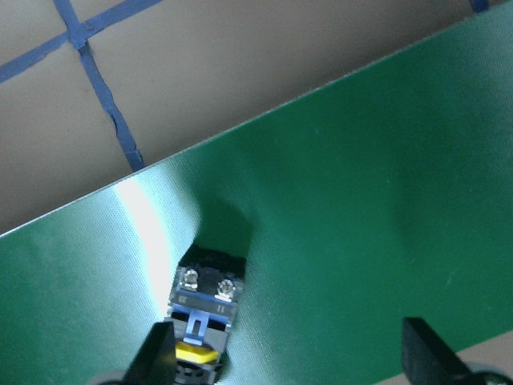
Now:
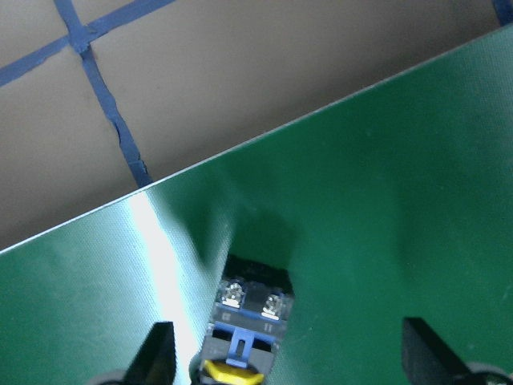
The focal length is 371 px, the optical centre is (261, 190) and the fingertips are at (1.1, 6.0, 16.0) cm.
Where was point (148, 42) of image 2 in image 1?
[143, 37]
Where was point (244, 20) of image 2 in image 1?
[237, 13]
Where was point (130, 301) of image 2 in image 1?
[103, 288]
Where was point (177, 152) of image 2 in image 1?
[171, 142]
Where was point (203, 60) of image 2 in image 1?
[197, 53]
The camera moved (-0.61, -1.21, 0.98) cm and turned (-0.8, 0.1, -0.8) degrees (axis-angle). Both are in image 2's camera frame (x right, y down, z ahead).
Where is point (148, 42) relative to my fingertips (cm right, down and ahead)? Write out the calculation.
Same point in image 1: (143, 37)
Lens distortion: small
Without the rotation = (143, 37) rotated by (0.8, -0.1, 0.8) degrees = (144, 29)
Parallax in y = 29 − 42 = -13 px
Pixels from centre = 29 − 190 = -161 px
Depth = (focal length × move down − pixels from centre × move ahead) / parallax = (371 × (-1.21) − (-161) × 0.98) / (-13) = (-448.91 − (-157.78)) / (-13) = -291.13 / (-13) = 22.4 cm
Right of the camera = (x − centre x) × depth / focal length = (148 − 261) × 22.4 / 371 = -6.8 cm
Down from the camera = (y − centre y) × depth / focal length = (42 − 190) × 22.4 / 371 = -8.9 cm
Offset = (right, down, depth) − fingertips = (-6.8, -8.9, 22.4) − (1.1, 6.0, 16.0) = (-7.9, -14.9, 6.4) cm
Between the fingers? no
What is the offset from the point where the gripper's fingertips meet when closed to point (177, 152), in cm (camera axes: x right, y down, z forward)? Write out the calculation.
Same point in image 1: (171, 142)
Lens distortion: small
Without the rotation = (171, 142) rotated by (0.8, -0.1, 0.8) degrees = (171, 135)
Parallax in y = 135 − 152 = -17 px
Pixels from centre = 135 − 190 = -55 px
Depth = (focal length × move down − pixels from centre × move ahead) / parallax = (371 × (-1.21) − (-55) × 0.98) / (-17) = (-448.91 − (-53.9)) / (-17) = -395.01 / (-17) = 23.2 cm
Right of the camera = (x − centre x) × depth / focal length = (177 − 261) × 23.2 / 371 = -5.3 cm
Down from the camera = (y − centre y) × depth / focal length = (152 − 190) × 23.2 / 371 = -2.4 cm
Offset = (right, down, depth) − fingertips = (-5.3, -2.4, 23.2) − (1.1, 6.0, 16.0) = (-6.4, -8.4, 7.2) cm
Between the fingers? no
